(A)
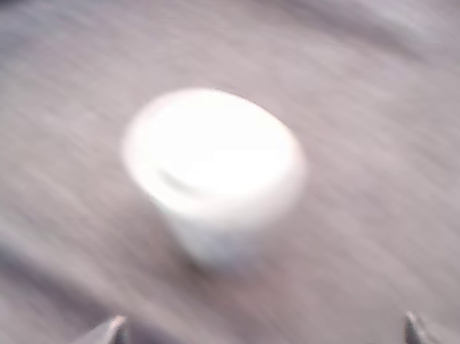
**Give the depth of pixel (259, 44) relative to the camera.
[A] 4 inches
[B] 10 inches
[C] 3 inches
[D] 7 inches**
B

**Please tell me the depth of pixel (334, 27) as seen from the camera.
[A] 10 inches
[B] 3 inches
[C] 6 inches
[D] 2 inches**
A

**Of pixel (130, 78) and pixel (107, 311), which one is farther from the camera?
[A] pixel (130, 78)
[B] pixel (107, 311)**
A

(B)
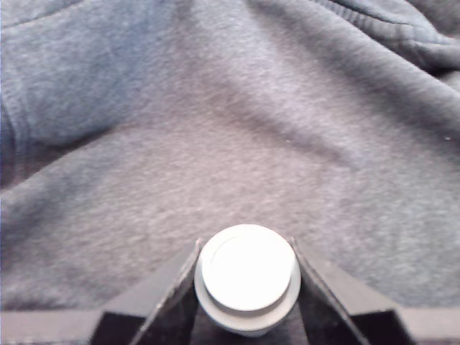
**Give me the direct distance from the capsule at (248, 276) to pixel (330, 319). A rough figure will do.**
1 inch.

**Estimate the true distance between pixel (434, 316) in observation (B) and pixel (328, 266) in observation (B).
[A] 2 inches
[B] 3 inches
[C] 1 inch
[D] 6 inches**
A

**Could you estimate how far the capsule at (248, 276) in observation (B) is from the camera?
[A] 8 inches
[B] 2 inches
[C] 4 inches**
C

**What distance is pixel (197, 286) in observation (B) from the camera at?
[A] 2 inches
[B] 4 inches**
B

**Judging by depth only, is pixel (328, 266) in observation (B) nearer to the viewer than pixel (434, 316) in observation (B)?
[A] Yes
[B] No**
B

